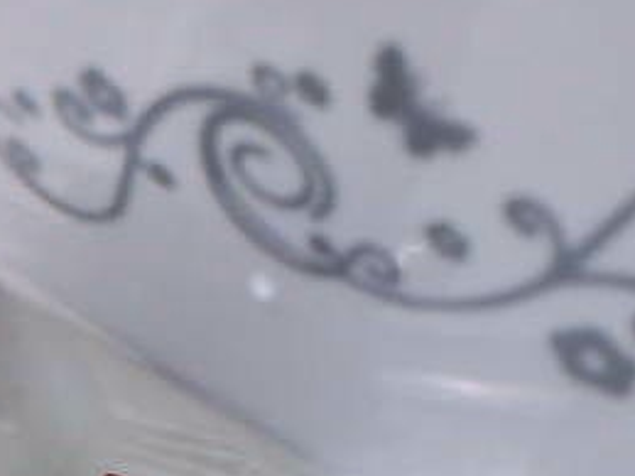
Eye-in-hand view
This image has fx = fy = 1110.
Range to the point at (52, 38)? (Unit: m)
Approx. 0.086 m.
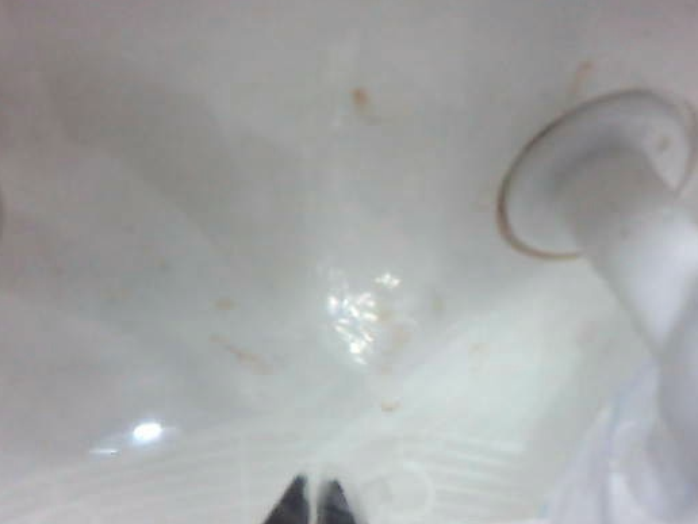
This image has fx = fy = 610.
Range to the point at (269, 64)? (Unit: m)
Approx. 0.074 m.
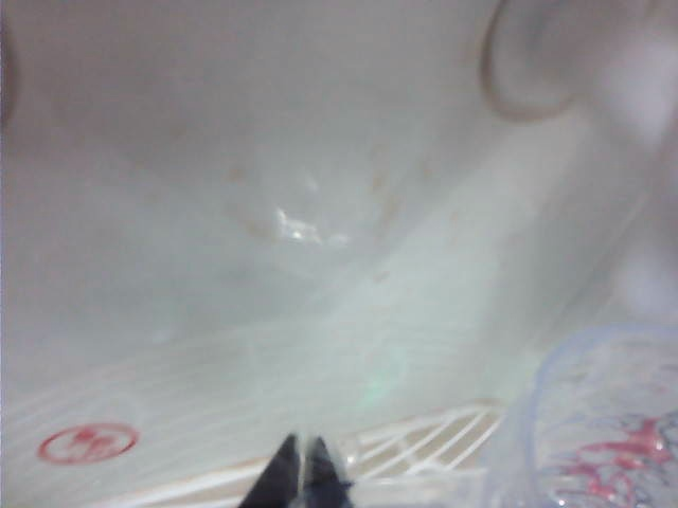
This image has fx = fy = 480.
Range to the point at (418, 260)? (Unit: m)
Approx. 0.124 m.
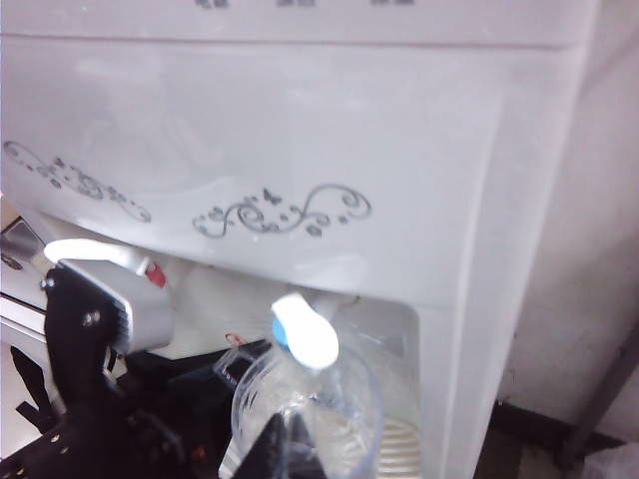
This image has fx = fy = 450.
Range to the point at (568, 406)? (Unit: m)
Approx. 0.745 m.
